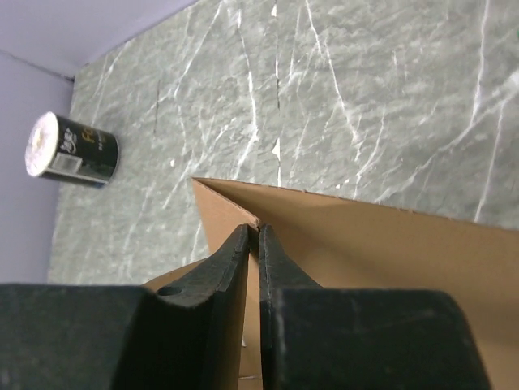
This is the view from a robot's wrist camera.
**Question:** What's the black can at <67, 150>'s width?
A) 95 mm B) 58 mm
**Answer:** A) 95 mm

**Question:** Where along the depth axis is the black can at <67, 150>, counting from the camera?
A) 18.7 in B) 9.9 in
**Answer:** A) 18.7 in

